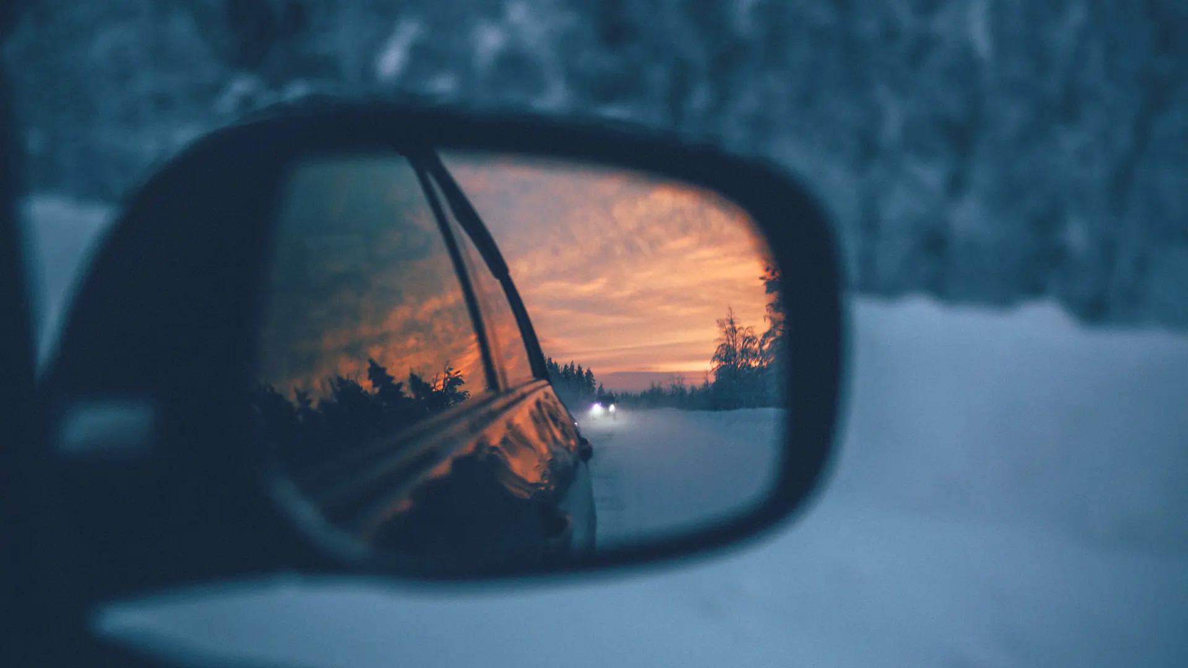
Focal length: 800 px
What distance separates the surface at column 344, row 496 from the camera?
approx. 10 inches
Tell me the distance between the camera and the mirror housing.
approx. 9 inches
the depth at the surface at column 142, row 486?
approx. 8 inches
